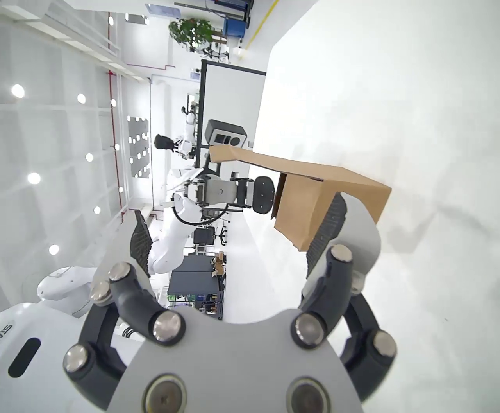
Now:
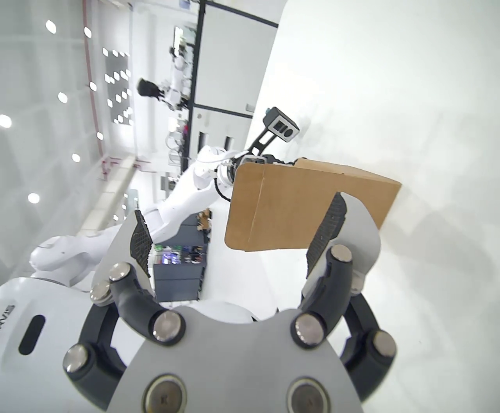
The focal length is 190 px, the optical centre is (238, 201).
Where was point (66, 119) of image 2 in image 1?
[91, 176]
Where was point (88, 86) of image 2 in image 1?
[113, 147]
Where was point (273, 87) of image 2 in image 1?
[267, 118]
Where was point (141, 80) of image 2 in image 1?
[157, 135]
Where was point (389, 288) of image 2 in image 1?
[399, 266]
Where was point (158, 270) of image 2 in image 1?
hidden
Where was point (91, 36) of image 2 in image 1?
[116, 105]
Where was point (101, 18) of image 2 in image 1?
[125, 91]
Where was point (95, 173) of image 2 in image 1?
[115, 224]
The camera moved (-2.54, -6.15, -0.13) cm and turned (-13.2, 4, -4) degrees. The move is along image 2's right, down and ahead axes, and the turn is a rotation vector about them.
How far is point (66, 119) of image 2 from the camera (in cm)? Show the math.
Same point in image 1: (91, 176)
Lens distortion: too large to triangulate
Estimated depth ≈ 427.8 cm
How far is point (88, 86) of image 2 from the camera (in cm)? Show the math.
Same point in image 1: (113, 147)
Lens distortion: small
Corrected for the turn = (113, 147) rotated by (13.2, -4, 4) degrees = (84, 80)
Disparity in y = 80 - 86 = -6 px, too small to triangulate
Estimated depth ≈ 477.4 cm
